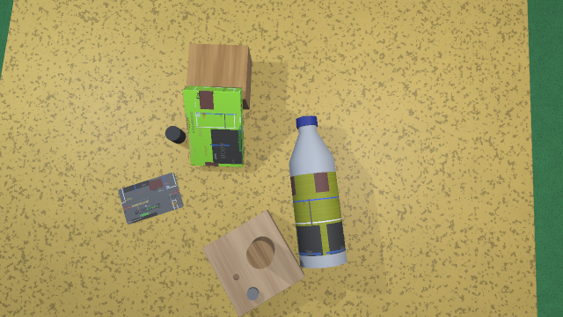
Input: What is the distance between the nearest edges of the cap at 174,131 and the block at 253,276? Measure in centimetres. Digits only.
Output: 15.1
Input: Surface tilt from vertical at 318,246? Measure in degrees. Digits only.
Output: 79
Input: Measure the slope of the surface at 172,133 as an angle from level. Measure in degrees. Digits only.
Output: 0
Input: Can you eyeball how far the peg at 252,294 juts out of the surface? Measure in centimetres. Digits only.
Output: 0.8
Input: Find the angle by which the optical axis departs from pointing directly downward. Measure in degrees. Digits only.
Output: 7
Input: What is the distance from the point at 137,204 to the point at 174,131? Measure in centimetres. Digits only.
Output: 12.2
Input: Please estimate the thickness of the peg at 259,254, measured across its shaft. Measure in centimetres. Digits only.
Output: 3.3
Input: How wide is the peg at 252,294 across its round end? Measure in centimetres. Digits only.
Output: 1.5
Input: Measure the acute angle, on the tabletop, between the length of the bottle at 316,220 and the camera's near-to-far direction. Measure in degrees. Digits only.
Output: 2
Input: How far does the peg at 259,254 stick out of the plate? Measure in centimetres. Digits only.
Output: 5.0
